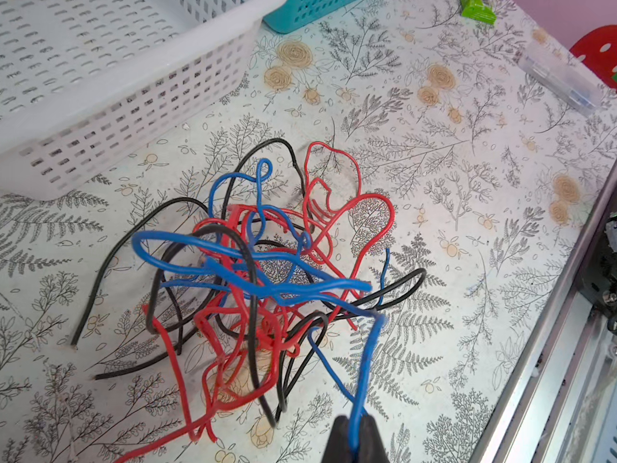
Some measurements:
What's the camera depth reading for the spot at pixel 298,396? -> 10in
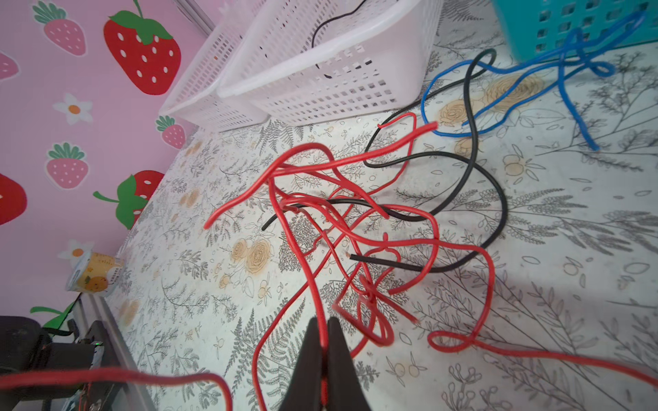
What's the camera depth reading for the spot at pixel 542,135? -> 6in
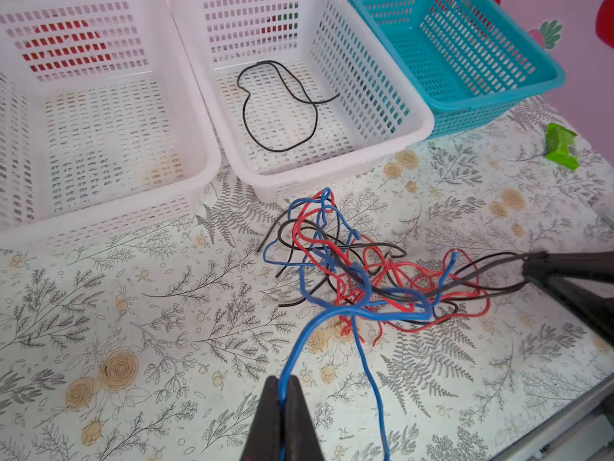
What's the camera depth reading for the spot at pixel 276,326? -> 12in
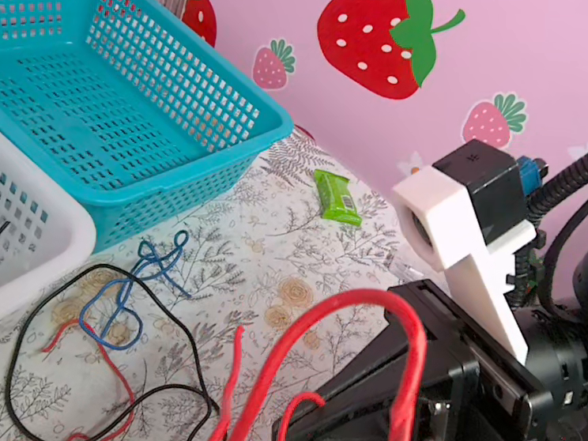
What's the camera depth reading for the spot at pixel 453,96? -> 27in
